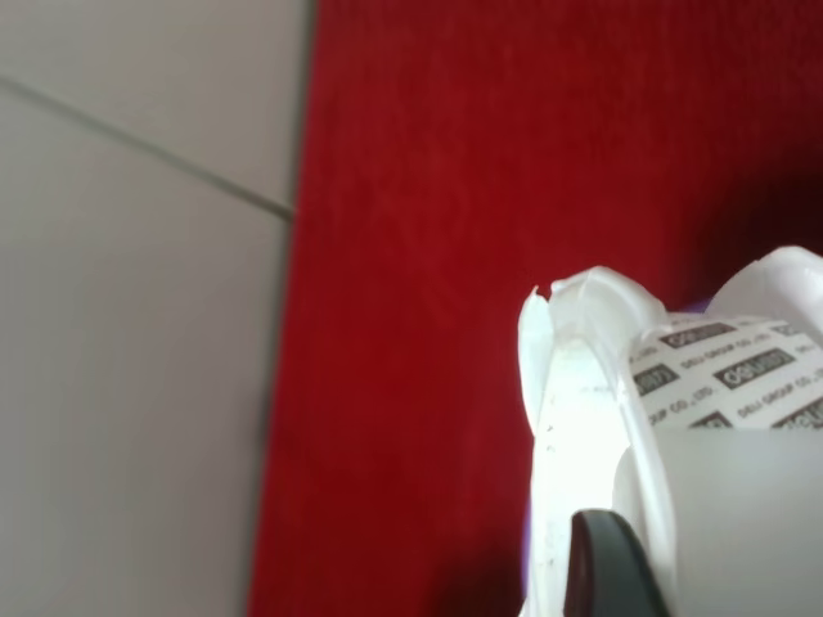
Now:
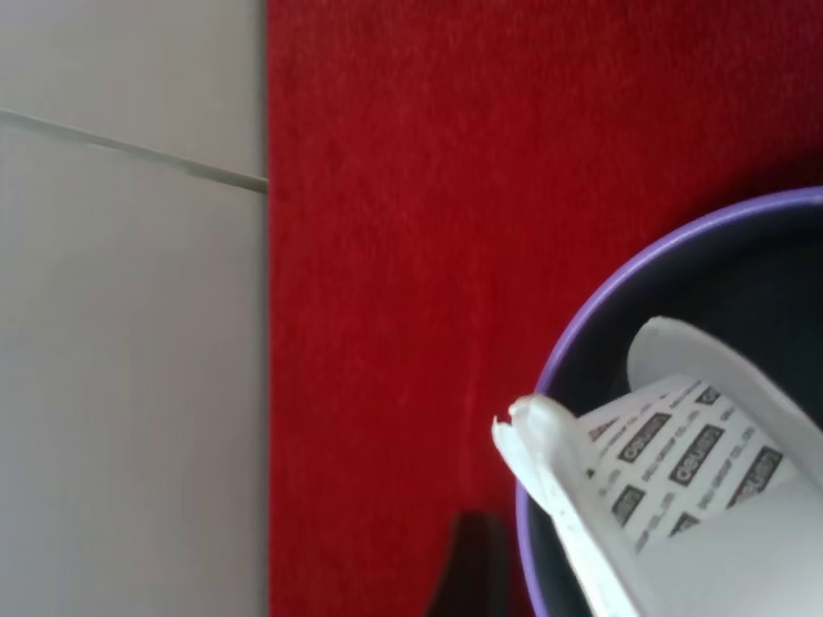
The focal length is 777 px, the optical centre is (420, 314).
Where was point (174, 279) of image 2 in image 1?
[195, 299]
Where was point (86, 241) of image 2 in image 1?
[122, 252]
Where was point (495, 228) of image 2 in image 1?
[514, 292]
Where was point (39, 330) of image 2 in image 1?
[67, 331]
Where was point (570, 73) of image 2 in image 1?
[599, 165]
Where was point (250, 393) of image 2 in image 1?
[248, 417]
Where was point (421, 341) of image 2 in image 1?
[430, 386]
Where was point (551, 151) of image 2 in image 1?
[574, 230]
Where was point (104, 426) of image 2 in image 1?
[112, 431]
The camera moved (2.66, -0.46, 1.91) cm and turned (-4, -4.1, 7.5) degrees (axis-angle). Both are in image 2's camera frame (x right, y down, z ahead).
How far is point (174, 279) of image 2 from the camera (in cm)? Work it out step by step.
In image 1: (195, 299)
Lens distortion: small
Without the rotation = (195, 299) rotated by (4, 4.1, -7.5) degrees = (250, 271)
Shift in x = 250 − 174 = 76 px
Pixels from centre = 250 − 420 = -170 px
Depth = (focal length × move right − pixels from centre × move ahead) / shift = (777 × 2.66 − (-170) × 1.91) / 76 = (2066.82 − (-324.7)) / 76 = 2391.52 / 76 = 31.5 cm
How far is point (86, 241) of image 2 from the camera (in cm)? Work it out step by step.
In image 1: (122, 252)
Lens distortion: small
Without the rotation = (122, 252) rotated by (4, 4.1, -7.5) degrees = (174, 235)
Shift in x = 174 − 86 = 88 px
Pixels from centre = 174 − 420 = -246 px
Depth = (focal length × move right − pixels from centre × move ahead) / shift = (777 × 2.66 − (-246) × 1.91) / 88 = (2066.82 − (-469.86)) / 88 = 2536.68 / 88 = 28.8 cm
